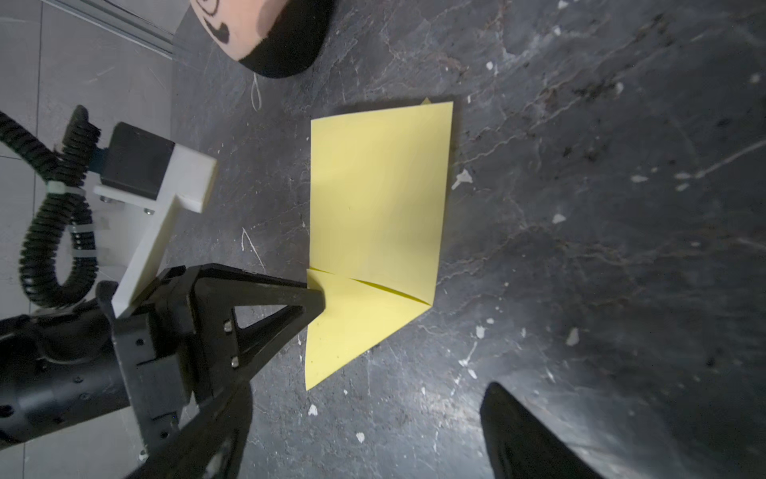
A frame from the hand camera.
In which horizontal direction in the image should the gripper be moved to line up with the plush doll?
left
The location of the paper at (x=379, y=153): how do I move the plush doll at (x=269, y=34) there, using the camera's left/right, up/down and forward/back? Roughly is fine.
0.07 m to the right / 0.07 m down / 0.00 m back
